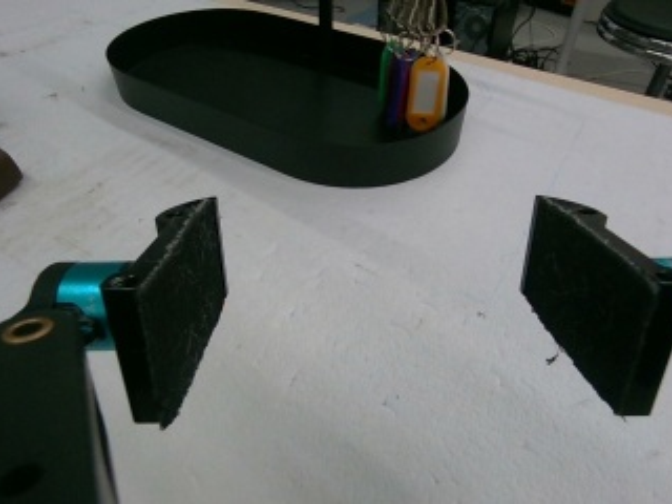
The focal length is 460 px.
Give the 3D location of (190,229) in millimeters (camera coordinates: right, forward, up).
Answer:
(-30, 93, 4)

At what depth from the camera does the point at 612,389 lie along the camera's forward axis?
82 mm

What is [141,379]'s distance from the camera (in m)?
0.075

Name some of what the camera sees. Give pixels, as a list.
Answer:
- black oval tray [208,103]

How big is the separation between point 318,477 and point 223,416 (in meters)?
0.043

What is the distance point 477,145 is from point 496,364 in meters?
0.173

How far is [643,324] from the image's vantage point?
7.3cm

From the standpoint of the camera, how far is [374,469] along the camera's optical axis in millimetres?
160

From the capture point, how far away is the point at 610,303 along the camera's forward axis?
81 mm

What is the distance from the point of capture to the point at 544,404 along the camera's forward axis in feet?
0.581

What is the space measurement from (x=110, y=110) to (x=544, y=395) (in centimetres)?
34.7

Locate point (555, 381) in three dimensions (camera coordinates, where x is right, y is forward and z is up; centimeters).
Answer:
(8.9, 18.4, -5.2)

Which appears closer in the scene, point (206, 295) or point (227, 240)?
point (206, 295)

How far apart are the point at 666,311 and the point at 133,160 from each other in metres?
0.300

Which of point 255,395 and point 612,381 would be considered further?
point 255,395

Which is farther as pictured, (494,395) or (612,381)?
(494,395)

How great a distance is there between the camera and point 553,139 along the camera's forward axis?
31.7 centimetres

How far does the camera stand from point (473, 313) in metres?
0.208
